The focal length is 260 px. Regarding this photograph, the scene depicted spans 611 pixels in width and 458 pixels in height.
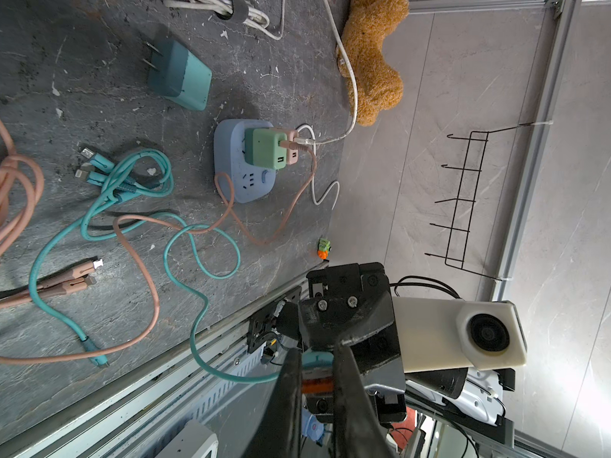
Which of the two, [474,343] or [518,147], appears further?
[518,147]

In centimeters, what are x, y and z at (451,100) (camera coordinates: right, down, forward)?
(39.8, -32.9, 66.5)

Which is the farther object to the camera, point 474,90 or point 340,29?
point 474,90

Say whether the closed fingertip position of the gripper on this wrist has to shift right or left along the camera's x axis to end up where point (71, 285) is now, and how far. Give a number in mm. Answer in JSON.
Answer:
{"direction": "left", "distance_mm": 183}

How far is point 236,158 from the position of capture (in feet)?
1.002

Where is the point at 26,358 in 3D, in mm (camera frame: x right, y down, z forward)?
(-194, 84, 193)

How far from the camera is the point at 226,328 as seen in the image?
0.415 m

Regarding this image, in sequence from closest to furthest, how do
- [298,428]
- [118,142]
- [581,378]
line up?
[298,428] → [118,142] → [581,378]

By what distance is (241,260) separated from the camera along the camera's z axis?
0.413 metres

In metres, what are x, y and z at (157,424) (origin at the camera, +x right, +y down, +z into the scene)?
(-0.176, 0.219, 0.326)

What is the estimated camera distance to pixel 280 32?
1.219 ft

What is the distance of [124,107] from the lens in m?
0.217

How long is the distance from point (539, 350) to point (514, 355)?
702 mm

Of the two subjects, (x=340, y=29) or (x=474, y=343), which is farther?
(x=340, y=29)

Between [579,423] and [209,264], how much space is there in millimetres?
908

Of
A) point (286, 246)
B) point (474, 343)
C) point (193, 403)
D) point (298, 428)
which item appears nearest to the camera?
point (298, 428)

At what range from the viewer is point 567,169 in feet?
1.853

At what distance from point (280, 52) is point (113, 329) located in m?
0.391

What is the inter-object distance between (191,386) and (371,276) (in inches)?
12.75

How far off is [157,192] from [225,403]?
0.379 m

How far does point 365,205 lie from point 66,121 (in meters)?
0.700

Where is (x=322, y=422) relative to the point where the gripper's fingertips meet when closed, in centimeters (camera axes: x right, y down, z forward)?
(0.5, 5.7, 5.4)

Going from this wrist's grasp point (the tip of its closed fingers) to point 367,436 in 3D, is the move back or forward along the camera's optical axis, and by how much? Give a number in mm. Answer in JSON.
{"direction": "back", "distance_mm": 43}

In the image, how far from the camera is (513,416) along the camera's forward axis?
25.68 inches

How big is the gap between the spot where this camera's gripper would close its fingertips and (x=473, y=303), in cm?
11.6

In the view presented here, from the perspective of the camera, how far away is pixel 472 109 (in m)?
0.644

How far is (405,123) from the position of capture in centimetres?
72.1
